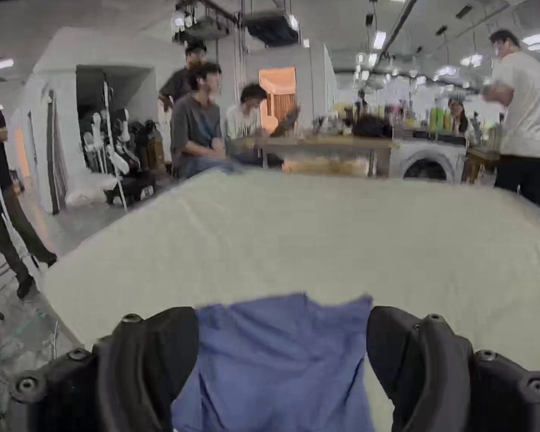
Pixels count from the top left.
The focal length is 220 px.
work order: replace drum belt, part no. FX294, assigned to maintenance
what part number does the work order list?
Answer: the part number is FX294.
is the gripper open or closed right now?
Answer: it's open, with a wide gap between its two fingers.
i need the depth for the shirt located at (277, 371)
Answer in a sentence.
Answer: Measured from the camera, the shirt located at (277, 371) is 23.8 centimeters away.
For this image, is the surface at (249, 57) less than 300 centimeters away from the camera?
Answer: no
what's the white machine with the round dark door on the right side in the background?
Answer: it looks like a front-loading washing machine.
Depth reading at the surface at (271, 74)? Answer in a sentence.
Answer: From the viewpoint of this photo, the surface at (271, 74) is 546.1 centimeters away.
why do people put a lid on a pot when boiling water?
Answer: it keeps the heat in so the water boils faster.
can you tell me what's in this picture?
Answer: a blue cloth lies on a big pale table in front of a gripper, with several people and a cluttered workspace in the background.
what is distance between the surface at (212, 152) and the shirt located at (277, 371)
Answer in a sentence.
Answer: The vector from the surface at (212, 152) to the shirt located at (277, 371) has a length of 143.8 centimeters.
